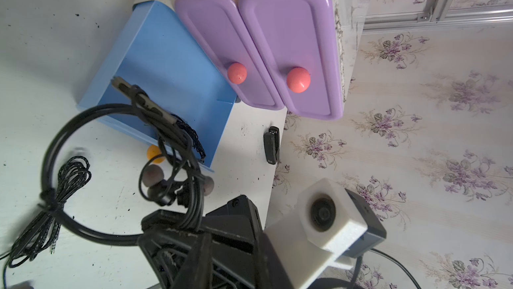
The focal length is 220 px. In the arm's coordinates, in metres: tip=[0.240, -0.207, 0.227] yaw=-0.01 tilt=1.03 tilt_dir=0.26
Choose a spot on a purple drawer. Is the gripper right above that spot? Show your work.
Purple drawer: pixel (285, 6)
Where the gripper would land: (37, 145)
Offset right in the image ~ 0.105 m
Offset up in the image ~ 0.109 m
Image right, in the arm's axes = (cos(yaw), sin(yaw)) = (cos(-0.01), sin(-0.01)) = (1.000, -0.010)
Image up, in the arm's axes = (-sin(yaw), cos(yaw)) = (0.010, 1.000)
Move = offset right * image right + offset up * image up = 0.105 * (1.000, -0.010) + 0.109 * (0.010, 1.000) = (0.106, 0.108) m
Goal = tip + move = (0.240, -0.207) + (0.106, 0.108) = (0.346, -0.099) m
Distance to move = sqrt(0.106**2 + 0.108**2) = 0.151 m
Lined up (within 0.02 m)? 0.151 >= 0.02, so no
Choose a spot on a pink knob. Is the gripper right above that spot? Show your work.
Pink knob: pixel (298, 78)
Where the gripper would land: (37, 145)
Offset right in the image ~ 0.155 m
Offset up in the image ~ 0.055 m
Image right, in the arm's axes = (cos(yaw), sin(yaw)) = (cos(-0.01), sin(-0.01)) = (1.000, -0.010)
Image up, in the arm's axes = (-sin(yaw), cos(yaw)) = (0.010, 1.000)
Move = offset right * image right + offset up * image up = 0.155 * (1.000, -0.010) + 0.055 * (0.010, 1.000) = (0.156, 0.053) m
Goal = tip + move = (0.240, -0.207) + (0.156, 0.053) = (0.396, -0.154) m
Distance to move = sqrt(0.156**2 + 0.053**2) = 0.165 m
Lined up (within 0.02 m)? 0.165 >= 0.02, so no
